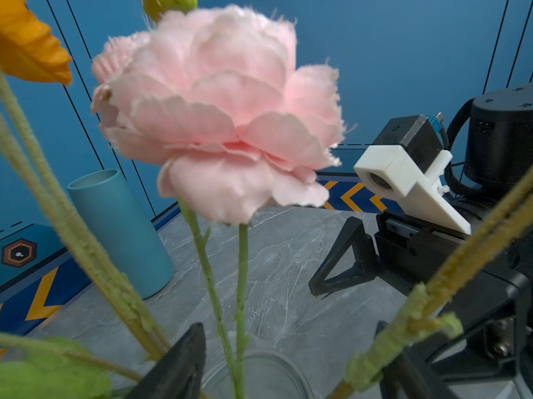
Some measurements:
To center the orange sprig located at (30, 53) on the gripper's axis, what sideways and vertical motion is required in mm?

left by 106 millimetres, up by 96 millimetres

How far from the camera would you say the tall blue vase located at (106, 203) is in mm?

about 353 millimetres

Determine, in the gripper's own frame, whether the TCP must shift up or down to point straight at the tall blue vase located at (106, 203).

down

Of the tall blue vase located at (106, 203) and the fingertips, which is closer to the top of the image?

the tall blue vase located at (106, 203)

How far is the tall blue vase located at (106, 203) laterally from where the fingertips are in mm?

left by 276 millimetres

